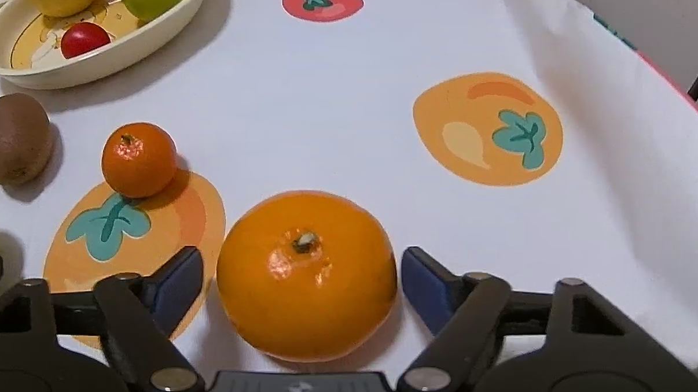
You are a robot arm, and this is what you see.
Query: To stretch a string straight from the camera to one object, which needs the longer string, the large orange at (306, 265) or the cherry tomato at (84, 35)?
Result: the cherry tomato
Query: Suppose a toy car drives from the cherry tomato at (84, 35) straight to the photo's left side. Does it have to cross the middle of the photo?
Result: no
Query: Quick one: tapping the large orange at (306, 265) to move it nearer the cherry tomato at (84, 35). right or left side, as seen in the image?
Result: right
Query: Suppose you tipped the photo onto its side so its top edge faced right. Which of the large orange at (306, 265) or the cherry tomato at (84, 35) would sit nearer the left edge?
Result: the large orange
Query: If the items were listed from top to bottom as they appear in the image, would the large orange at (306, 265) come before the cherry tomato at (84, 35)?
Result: no
